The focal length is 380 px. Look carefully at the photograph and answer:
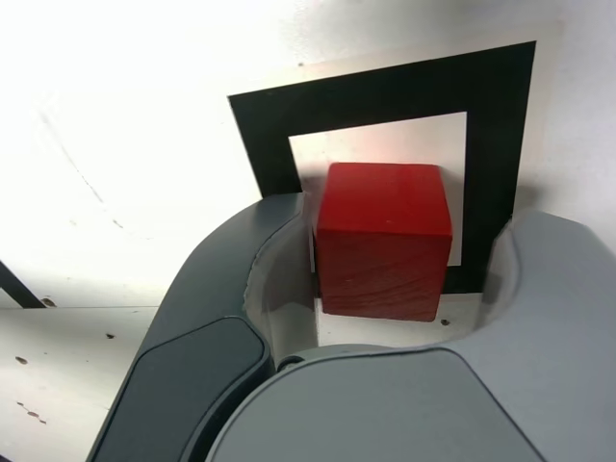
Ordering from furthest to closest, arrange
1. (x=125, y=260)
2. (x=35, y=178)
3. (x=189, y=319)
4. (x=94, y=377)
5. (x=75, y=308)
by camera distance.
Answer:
(x=94, y=377), (x=75, y=308), (x=125, y=260), (x=35, y=178), (x=189, y=319)

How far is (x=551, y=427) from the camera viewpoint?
49 mm

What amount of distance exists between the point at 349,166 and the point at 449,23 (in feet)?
0.177

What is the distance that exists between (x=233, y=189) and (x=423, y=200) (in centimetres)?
7.8

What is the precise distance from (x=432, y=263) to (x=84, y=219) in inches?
6.44

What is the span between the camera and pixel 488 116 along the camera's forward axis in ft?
0.404

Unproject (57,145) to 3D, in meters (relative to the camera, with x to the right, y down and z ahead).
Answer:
(-0.105, -0.036, 0.157)

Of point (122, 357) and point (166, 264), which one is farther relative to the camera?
point (122, 357)

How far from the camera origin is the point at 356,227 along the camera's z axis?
0.112 metres

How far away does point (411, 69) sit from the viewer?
11.8 centimetres

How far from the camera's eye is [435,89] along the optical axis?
120mm

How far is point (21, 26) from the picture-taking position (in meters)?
0.128

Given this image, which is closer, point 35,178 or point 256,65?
point 256,65

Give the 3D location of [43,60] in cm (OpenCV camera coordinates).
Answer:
(-9.4, -6.2, 13.4)

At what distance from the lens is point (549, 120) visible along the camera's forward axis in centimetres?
12.1

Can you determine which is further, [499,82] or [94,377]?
[94,377]

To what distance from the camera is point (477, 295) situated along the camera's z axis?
0.175 m

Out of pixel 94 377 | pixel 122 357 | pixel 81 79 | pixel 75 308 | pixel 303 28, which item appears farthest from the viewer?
pixel 94 377

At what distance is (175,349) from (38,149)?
0.460ft

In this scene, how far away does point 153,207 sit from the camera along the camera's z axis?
0.171 metres

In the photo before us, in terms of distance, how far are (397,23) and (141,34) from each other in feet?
0.271

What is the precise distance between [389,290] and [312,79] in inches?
2.91

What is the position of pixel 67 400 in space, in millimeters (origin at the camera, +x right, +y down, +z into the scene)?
(-213, 152, 334)
